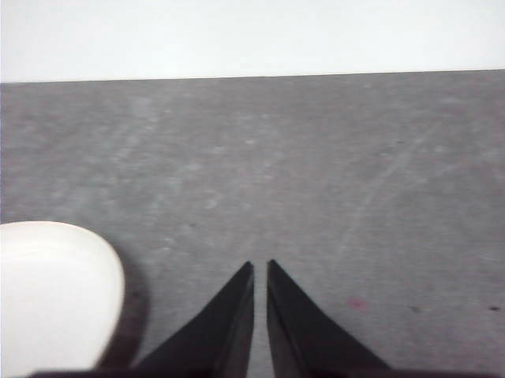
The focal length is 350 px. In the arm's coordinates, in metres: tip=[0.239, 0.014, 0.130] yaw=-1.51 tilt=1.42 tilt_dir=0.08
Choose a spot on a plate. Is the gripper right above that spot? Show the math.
Plate: at (56, 294)
Going straight down, the gripper lands: below the picture
Offset right in the picture ≈ -0.159 m
Offset up in the picture ≈ 0.096 m
Picture right, in the arm's axes = (cos(yaw), sin(yaw)) = (cos(-1.51), sin(-1.51)) = (0.061, -0.998)
Picture up, in the arm's axes = (-sin(yaw), cos(yaw)) = (0.998, 0.061)
Move = offset right × picture right + offset up × picture up = -0.159 × (0.061, -0.998) + 0.096 × (0.998, 0.061) = (0.086, 0.165) m
Target = tip + move = (0.239, 0.014) + (0.086, 0.165) = (0.325, 0.179) m
Distance to move = √(0.086² + 0.165²) = 0.186 m
Lined up (within 0.02 m)? 0.186 ≥ 0.02, so no
